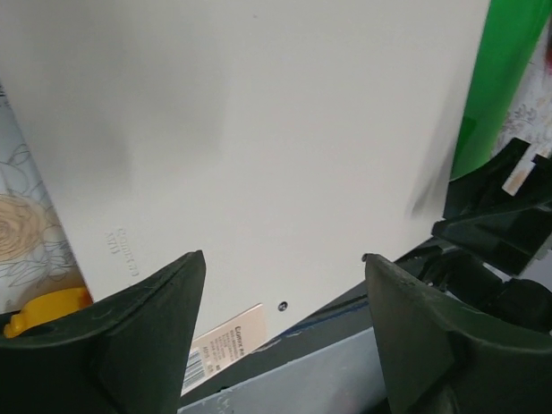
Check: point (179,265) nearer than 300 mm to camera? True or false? true
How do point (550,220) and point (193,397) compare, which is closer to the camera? point (550,220)
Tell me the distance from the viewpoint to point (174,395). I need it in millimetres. around 111 mm
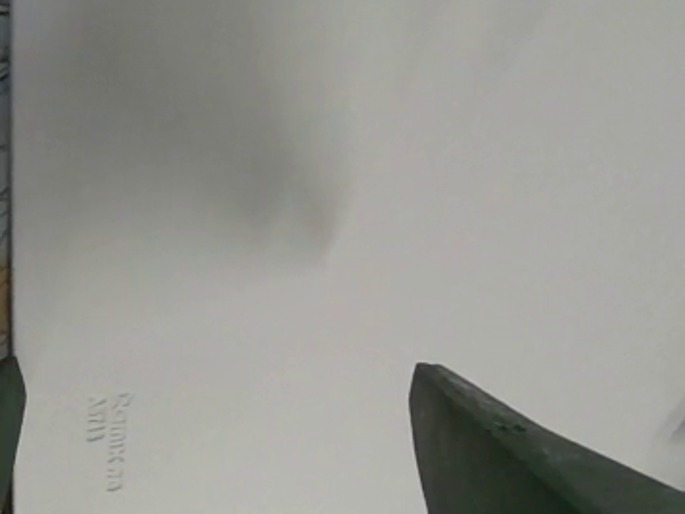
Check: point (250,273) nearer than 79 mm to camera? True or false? false
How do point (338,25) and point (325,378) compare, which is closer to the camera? point (338,25)
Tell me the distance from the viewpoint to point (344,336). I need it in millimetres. around 205 mm
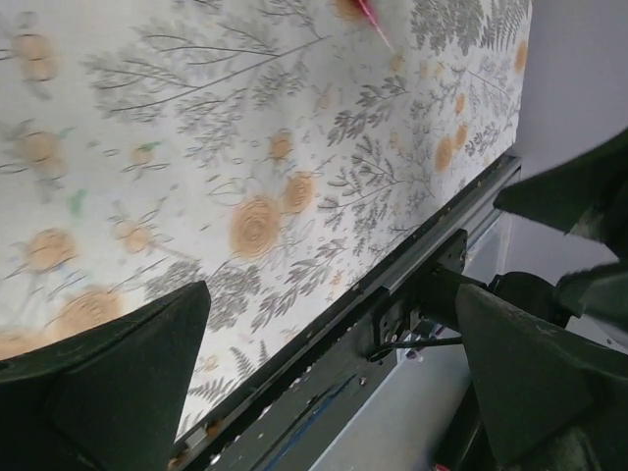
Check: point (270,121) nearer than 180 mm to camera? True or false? false
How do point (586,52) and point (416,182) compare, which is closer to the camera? point (416,182)
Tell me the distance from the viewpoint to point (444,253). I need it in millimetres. around 496 mm
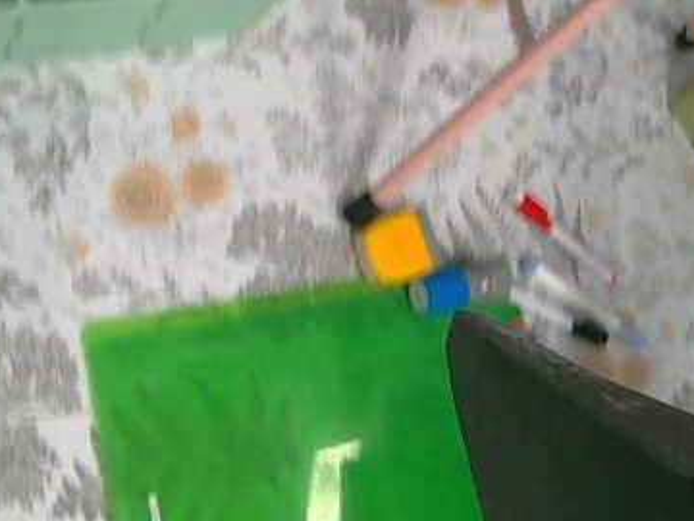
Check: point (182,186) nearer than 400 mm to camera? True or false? false
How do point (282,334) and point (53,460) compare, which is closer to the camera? point (53,460)
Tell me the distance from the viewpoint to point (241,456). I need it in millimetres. around 506 mm
